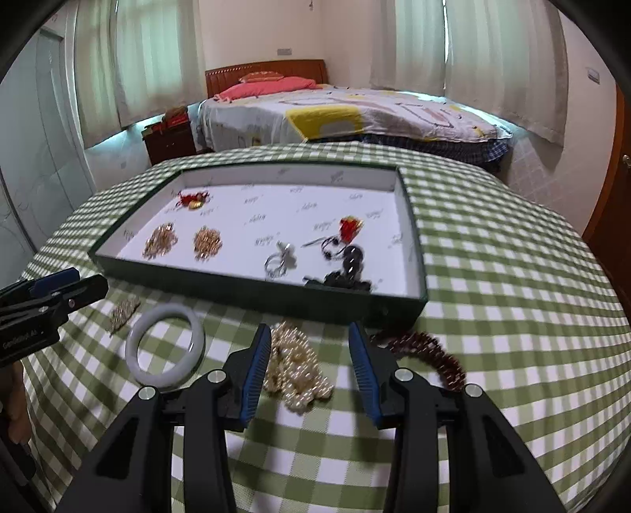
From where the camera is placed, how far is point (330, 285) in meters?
0.164

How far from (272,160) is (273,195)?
0.052 m

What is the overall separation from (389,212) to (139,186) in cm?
51.1

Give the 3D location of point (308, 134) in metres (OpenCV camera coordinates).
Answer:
(0.000, -0.335, 0.530)

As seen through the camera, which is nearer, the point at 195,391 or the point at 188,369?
the point at 195,391

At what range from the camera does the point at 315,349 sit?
147 millimetres

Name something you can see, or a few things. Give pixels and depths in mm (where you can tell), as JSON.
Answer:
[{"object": "red-corded gold charm", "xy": [193, 199], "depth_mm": 295}, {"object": "tray", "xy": [252, 282], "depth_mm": 143}, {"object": "white bangle", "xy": [165, 347]}, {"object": "dark red bead string", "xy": [429, 351]}, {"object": "red charm", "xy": [350, 228], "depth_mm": 218}, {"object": "silver ring", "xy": [278, 260]}]

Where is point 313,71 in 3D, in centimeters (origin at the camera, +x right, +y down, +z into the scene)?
(5.8, -228.1, 206.9)

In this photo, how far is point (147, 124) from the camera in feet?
5.375

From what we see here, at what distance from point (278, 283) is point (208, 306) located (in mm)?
72

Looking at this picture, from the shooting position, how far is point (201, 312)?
0.559 ft

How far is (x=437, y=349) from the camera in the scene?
0.130 meters

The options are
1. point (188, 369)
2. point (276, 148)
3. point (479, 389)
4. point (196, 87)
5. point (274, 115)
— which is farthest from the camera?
point (196, 87)

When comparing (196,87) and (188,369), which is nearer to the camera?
(188,369)

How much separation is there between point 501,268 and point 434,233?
8.3cm

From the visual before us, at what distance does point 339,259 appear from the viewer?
202 mm

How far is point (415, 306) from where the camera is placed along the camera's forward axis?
0.129 meters

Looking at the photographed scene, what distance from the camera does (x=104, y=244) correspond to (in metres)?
0.211
